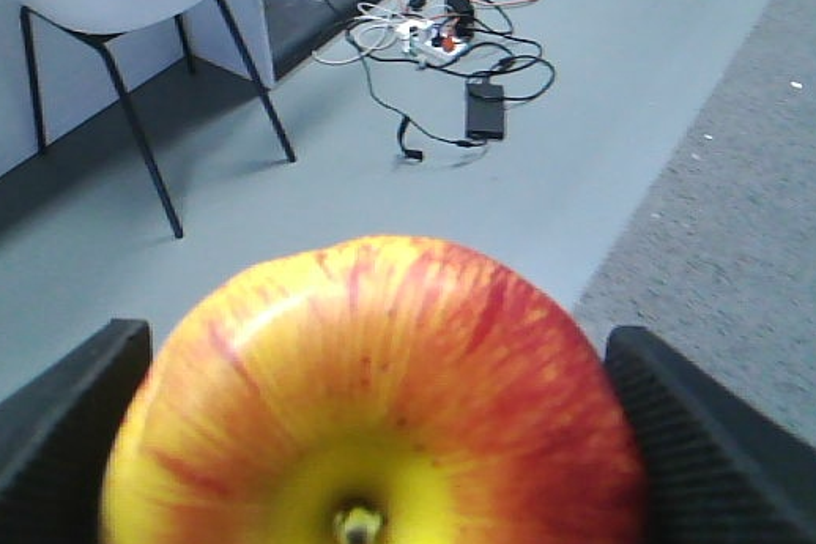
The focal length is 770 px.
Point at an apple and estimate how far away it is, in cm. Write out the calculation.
Pixel: (375, 413)
Opposite edges: (128, 412), (621, 412)
Size in pixels = 621 - 128 = 493 px
Actual size ~ 6.0 cm
Depth = focal length * actual size / size in pixels = 770 * 6.0 / 493 = 9.4 cm
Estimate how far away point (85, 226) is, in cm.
179.1
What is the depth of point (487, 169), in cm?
190.9
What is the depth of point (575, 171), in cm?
190.0
